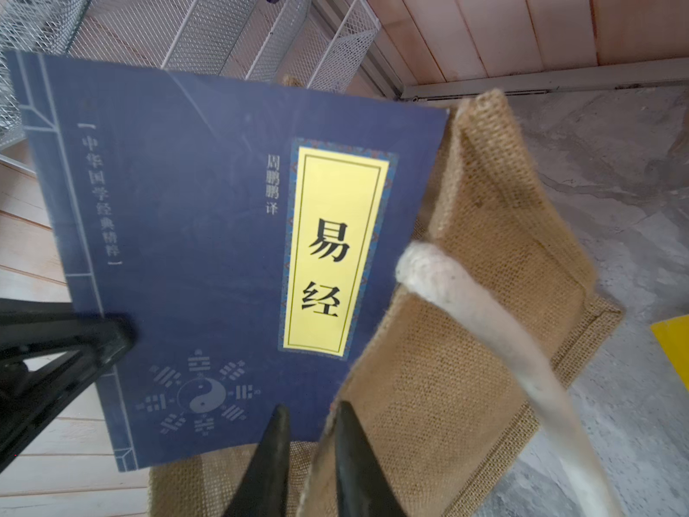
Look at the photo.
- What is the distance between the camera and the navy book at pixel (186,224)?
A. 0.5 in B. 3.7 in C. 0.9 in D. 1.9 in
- B
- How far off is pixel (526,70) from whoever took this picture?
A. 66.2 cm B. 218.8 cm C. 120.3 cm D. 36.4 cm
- D
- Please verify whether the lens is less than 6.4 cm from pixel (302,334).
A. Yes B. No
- B
